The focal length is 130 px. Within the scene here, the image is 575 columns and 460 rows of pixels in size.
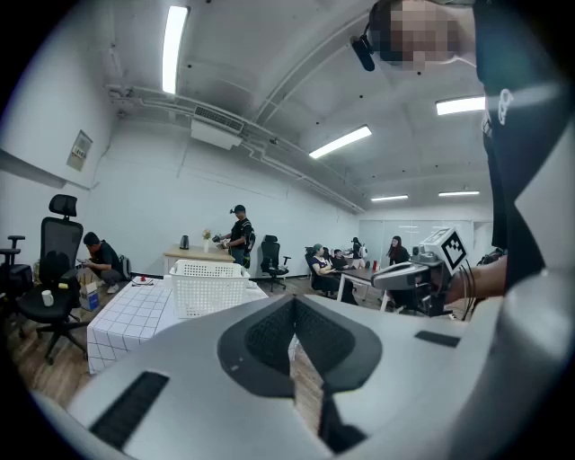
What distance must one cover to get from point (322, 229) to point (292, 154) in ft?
8.42

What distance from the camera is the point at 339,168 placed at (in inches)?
163.52

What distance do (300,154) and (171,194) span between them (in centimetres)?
309.2

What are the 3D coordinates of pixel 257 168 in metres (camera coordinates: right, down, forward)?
(-0.792, -1.485, 3.131)

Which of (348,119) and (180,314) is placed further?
(348,119)

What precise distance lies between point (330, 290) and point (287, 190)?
8.859 ft

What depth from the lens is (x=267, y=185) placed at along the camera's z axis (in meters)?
3.30

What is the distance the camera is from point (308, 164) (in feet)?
12.44

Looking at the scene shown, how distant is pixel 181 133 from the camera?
2.01 metres

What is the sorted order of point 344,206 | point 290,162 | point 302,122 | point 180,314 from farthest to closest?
point 344,206, point 290,162, point 302,122, point 180,314

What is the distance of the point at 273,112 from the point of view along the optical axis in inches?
79.93

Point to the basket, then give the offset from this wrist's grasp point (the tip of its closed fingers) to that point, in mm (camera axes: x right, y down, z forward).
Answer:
(207, 286), offset (-349, 187, 383)

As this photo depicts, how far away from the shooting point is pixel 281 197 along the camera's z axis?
354.5 centimetres

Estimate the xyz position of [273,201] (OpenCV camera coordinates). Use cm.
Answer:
(-40.9, -69.0, 340.5)

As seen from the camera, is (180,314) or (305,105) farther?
(305,105)

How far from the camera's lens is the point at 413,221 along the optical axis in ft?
12.29

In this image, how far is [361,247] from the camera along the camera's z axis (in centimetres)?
457.7

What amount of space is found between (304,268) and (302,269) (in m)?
0.08
